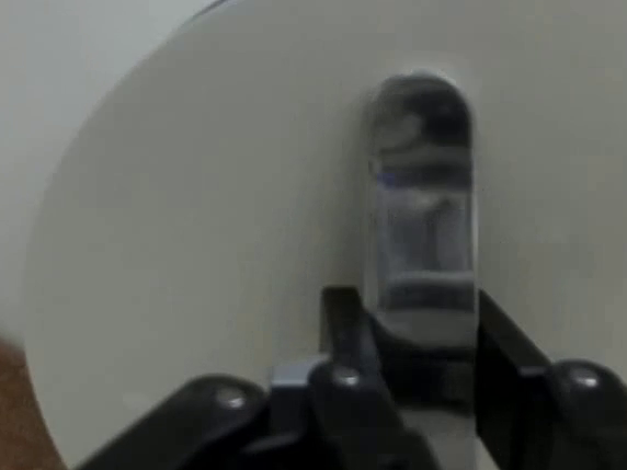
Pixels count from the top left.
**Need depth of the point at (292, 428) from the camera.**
approx. 12.2 cm

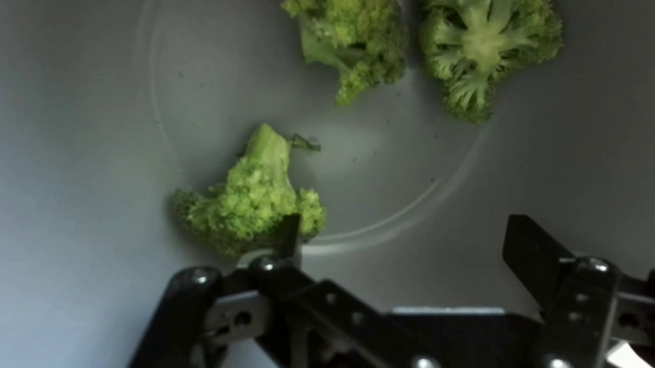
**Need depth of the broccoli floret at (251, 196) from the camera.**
approx. 16.0 cm

